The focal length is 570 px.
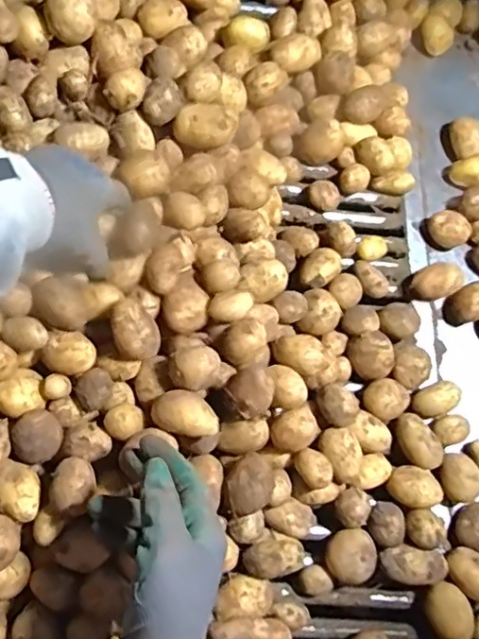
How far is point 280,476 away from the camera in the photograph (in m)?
0.57

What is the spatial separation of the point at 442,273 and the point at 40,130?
469 millimetres

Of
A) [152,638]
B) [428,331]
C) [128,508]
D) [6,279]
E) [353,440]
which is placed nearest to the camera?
[152,638]

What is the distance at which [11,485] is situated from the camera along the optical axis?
1.570ft

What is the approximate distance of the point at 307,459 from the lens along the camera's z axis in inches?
22.73

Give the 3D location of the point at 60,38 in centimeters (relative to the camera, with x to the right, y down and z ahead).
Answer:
(-17.6, -27.6, 55.3)

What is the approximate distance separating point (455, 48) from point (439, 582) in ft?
2.26

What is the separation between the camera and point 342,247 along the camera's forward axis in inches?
27.25

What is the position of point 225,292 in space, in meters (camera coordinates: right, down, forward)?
(-0.016, -0.026, 0.570)

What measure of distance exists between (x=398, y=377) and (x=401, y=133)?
31.0 cm

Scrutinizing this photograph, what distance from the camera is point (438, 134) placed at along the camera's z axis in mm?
799

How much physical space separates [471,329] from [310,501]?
0.30 m

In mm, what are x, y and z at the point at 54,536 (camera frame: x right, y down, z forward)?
(-160, 188, 477)

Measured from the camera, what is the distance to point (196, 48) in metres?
0.68

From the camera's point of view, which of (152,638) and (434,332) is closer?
(152,638)

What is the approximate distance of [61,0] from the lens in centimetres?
53.6

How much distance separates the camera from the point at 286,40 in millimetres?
711

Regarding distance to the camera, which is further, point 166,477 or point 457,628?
point 457,628

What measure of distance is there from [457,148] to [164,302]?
45.1 centimetres

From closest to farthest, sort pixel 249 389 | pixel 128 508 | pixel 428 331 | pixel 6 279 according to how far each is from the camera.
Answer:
pixel 6 279 < pixel 128 508 < pixel 249 389 < pixel 428 331

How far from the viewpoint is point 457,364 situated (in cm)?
70.5

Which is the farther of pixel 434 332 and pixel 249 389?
pixel 434 332

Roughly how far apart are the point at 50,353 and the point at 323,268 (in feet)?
1.04
